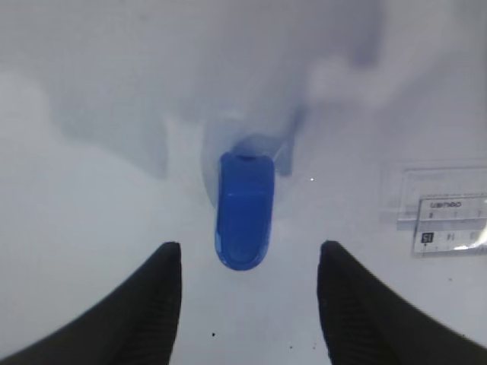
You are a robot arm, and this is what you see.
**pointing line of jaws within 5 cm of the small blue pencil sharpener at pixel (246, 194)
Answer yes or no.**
yes

